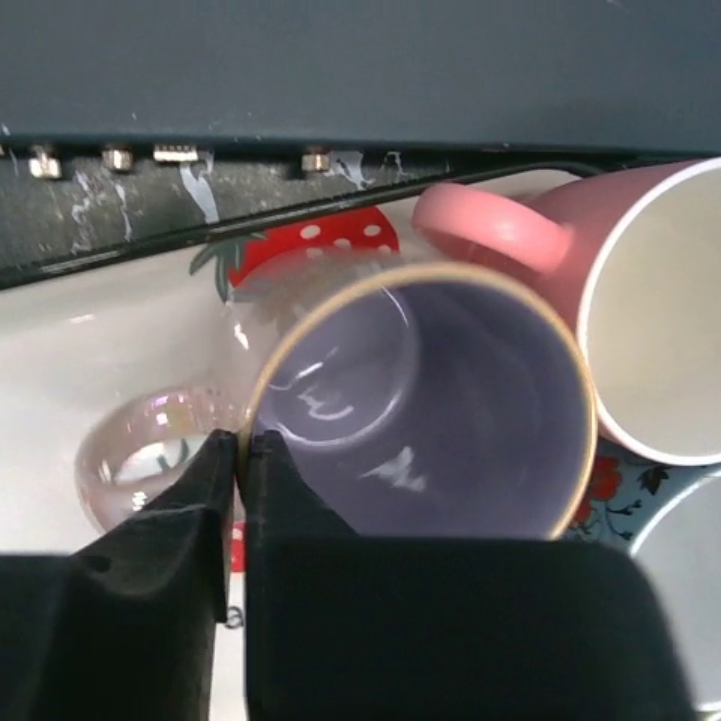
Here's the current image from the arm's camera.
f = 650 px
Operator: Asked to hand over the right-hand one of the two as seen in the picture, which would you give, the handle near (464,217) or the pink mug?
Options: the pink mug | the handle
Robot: the pink mug
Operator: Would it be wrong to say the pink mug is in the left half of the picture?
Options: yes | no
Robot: yes
